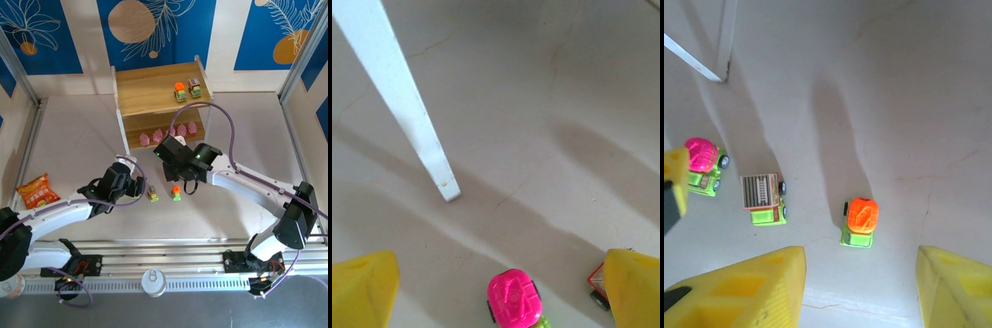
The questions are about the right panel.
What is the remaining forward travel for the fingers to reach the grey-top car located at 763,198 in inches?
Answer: around 4.7 in
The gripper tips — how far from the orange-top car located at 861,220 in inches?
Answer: around 5.2 in
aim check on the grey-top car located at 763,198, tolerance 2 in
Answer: no
